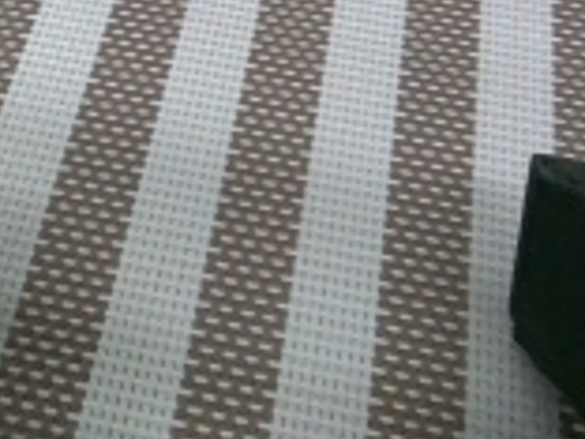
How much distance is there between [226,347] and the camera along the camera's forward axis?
0.350 feet

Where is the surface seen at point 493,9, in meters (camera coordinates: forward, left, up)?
(0.137, -0.032, 0.034)

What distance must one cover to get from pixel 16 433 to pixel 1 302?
1.7 centimetres

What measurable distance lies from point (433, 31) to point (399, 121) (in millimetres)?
18

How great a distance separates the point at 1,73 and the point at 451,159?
0.225 ft

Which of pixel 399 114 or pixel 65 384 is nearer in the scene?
pixel 65 384

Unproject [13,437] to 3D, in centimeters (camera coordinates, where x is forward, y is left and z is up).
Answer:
(9.8, 3.4, -2.7)

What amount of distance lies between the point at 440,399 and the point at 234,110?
0.049m

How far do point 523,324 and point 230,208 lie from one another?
0.040 meters

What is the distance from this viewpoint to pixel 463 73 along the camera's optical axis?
131 millimetres

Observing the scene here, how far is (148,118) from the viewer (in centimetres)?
11.9

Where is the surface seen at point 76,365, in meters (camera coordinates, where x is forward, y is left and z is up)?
(0.102, 0.027, -0.019)

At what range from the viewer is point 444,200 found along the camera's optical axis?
0.120 meters

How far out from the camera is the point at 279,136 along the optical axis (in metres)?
0.121

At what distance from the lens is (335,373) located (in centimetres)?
10.8

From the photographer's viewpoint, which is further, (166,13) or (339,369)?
(166,13)

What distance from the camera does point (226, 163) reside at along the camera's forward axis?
0.387 feet

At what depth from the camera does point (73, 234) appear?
11.0 cm

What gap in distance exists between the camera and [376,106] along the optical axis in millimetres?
126
